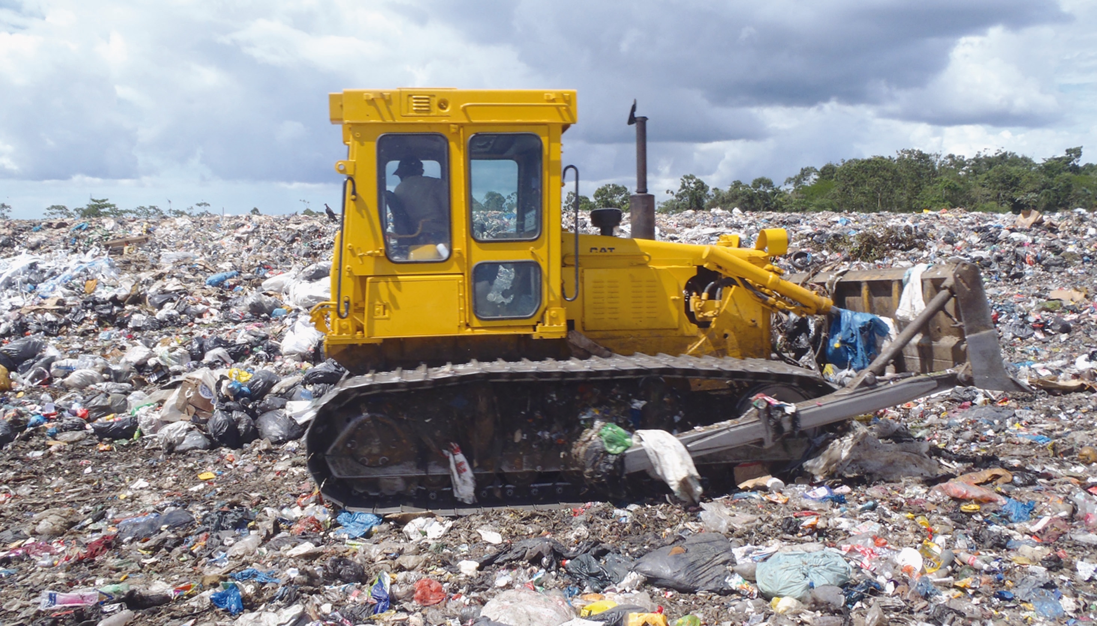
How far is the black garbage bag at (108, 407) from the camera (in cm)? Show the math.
Edge pixels: (85, 408), (126, 397)
Actual span ≈ 38.0 cm
Apparent span = sqrt((126 - 85)^2 + (408 - 397)^2) = 42 px
Focal length ≈ 740 px
Depth = focal length * actual span / apparent span = 740 * 38.0 / 42 = 669.5 cm
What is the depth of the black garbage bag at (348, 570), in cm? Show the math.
Edge pixels: (324, 568), (366, 576)
Actual span ≈ 20.8 cm
Apparent span = sqrt((366 - 324)^2 + (576 - 568)^2) = 43 px
Depth = focal length * actual span / apparent span = 740 * 20.8 / 43 = 358.0 cm
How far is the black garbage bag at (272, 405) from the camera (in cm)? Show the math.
Edge pixels: (257, 408), (287, 399)
Actual span ≈ 27.1 cm
Apparent span = sqrt((287 - 257)^2 + (408 - 399)^2) = 31 px
Depth = focal length * actual span / apparent span = 740 * 27.1 / 31 = 646.9 cm
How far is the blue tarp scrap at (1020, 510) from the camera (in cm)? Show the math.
Edge pixels: (1001, 509), (1033, 509)
Actual span ≈ 17.0 cm
Apparent span = 1033 - 1001 = 32 px
Depth = focal length * actual span / apparent span = 740 * 17.0 / 32 = 393.1 cm
